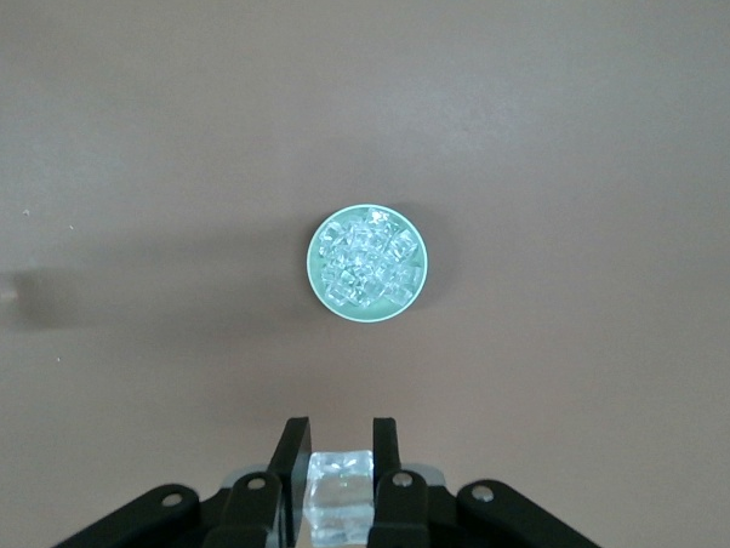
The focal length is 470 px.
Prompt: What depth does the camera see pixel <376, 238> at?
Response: 532 mm

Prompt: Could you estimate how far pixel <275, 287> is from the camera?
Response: 588 mm

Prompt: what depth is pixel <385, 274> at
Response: 542 mm

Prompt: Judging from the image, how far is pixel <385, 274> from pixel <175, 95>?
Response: 318 mm

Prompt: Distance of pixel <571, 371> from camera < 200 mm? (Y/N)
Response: N

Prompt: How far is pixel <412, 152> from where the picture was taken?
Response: 545 mm

